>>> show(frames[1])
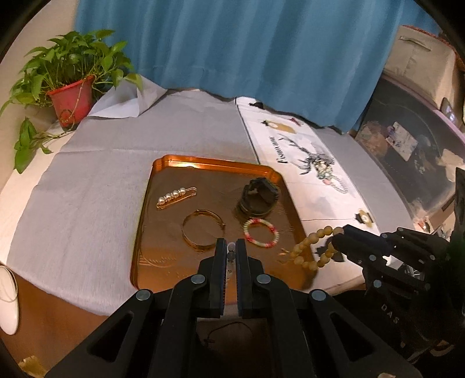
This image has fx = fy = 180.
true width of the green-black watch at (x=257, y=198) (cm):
6.0
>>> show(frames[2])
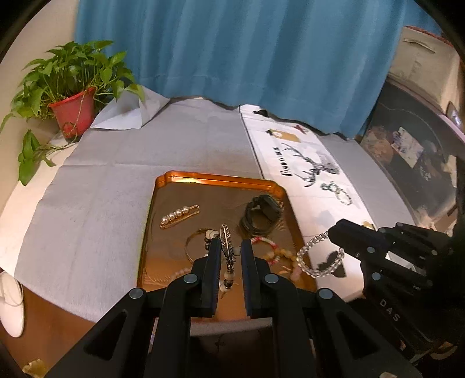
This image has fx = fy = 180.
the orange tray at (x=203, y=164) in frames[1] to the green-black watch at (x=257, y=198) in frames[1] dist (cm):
12.4
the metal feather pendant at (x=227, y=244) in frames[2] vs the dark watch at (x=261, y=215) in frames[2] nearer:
metal feather pendant
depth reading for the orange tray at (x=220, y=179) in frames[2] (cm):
34.8
